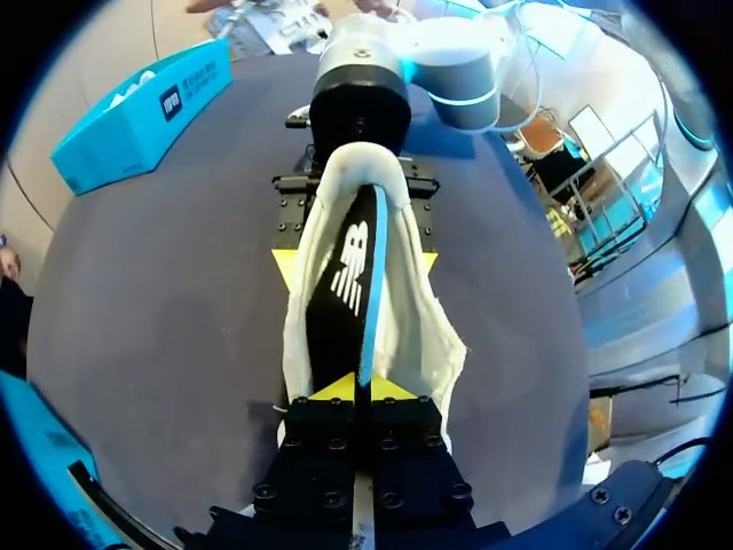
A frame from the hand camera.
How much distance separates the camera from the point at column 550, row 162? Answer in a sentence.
It's roughly 58.1 inches from the lens.

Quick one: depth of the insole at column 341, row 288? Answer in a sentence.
Its depth is about 4.7 inches.

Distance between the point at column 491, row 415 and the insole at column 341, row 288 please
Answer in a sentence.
I get 7.5 inches.

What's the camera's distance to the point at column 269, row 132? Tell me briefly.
Roughly 11.5 inches.

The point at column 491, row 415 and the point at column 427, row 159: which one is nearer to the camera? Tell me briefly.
The point at column 491, row 415, I think.

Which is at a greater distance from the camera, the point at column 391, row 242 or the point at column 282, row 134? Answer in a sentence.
I think the point at column 282, row 134.

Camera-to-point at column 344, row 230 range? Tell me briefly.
Around 5.1 inches.

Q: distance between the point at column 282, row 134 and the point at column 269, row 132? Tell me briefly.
Somewhere around 0.9 inches.

